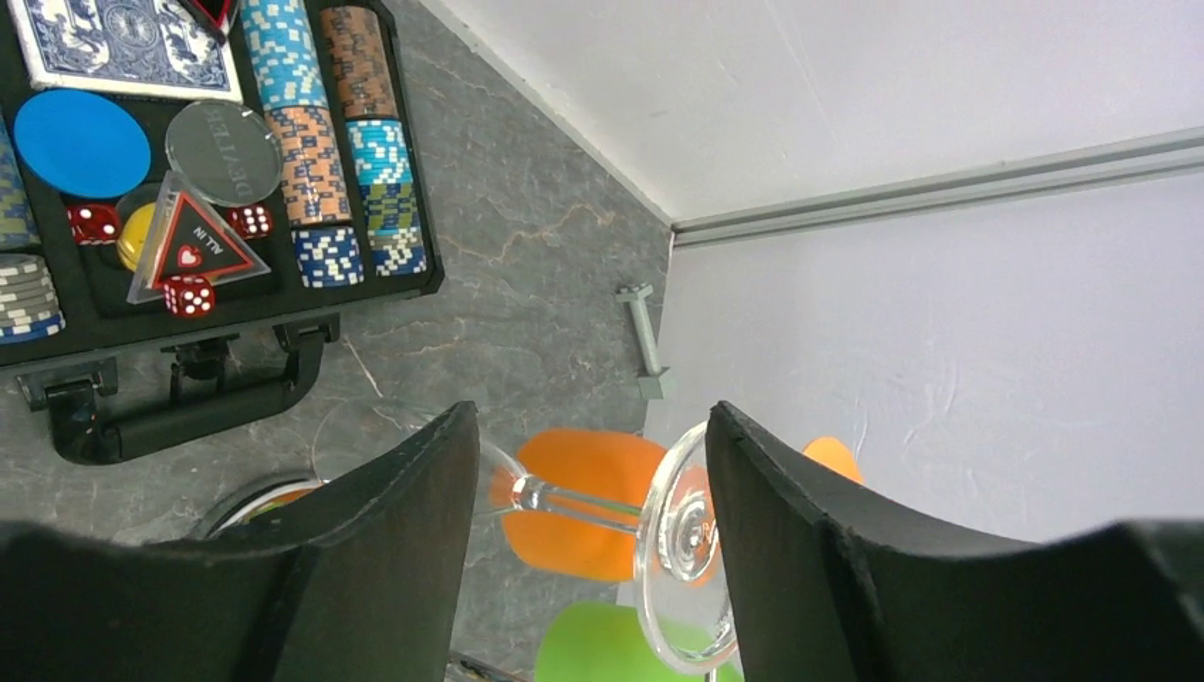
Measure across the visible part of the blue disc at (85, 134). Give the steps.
Real span ≈ 5.0 cm
Opposite edges: (70, 195), (95, 96)
Apparent span = √((95 - 70)² + (195 - 96)²) = 102 px
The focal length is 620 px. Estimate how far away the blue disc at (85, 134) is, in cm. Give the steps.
Depth = focal length × real span / apparent span = 620 × 5.0 / 102 = 30.4 cm
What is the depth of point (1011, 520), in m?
0.536
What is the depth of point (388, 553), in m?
0.083
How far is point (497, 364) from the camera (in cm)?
56.5
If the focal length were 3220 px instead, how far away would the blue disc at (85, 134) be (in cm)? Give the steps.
Depth = focal length × real span / apparent span = 3220 × 5.0 / 102 = 157.8 cm
